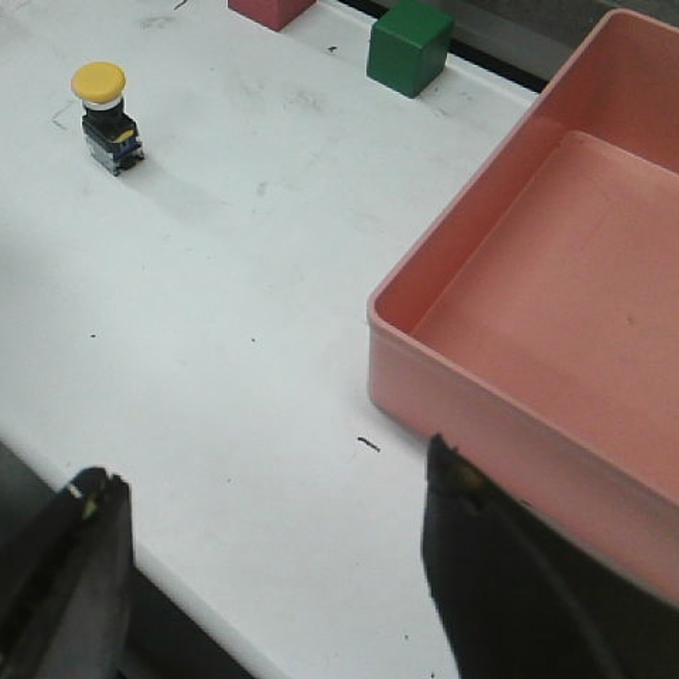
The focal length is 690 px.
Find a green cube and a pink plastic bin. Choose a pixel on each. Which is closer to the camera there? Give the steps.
Green cube: at (409, 38), depth ≈ 54.3 cm
Pink plastic bin: at (543, 326), depth ≈ 45.8 cm
Depths: 45.8 < 54.3
Closer: pink plastic bin
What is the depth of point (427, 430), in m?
0.408
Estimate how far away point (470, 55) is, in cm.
60.1
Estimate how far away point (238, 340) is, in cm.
46.2
